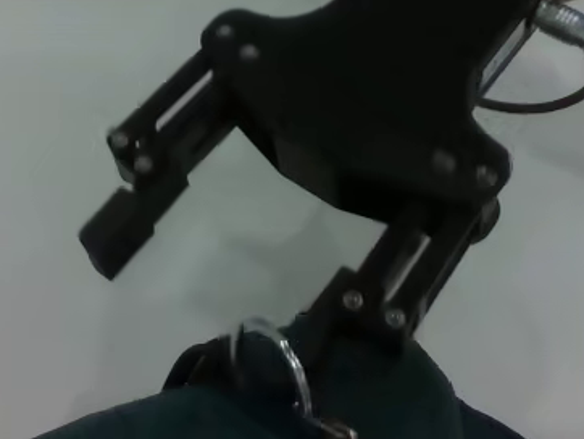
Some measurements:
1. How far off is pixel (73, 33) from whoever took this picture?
0.576 m
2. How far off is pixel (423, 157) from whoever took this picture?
0.218 m
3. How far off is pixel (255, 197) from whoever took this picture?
0.489 m
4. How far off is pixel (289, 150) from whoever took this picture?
0.228 m
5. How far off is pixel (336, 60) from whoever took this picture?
0.231 m
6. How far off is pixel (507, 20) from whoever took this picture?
0.241 m
